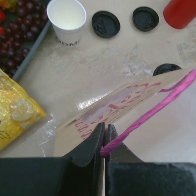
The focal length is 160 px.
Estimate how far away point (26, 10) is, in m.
0.39
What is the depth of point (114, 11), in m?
0.53
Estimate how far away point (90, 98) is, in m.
0.46
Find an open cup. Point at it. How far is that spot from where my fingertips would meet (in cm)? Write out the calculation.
Where the fingertips would meet: at (106, 125), depth ≈ 14.8 cm
Open cup: at (66, 16), depth ≈ 37.3 cm
Forward = object depth − fingertip depth = 37.3 − 14.8 = 22.5 cm
Right of the fingertips ≈ -10.7 cm
Down from the fingertips ≈ -22.0 cm
Total distance = √(forward² + right² + down²) = √(22.5² + (-10.7)² + (-22.0)²) = 33.2 cm
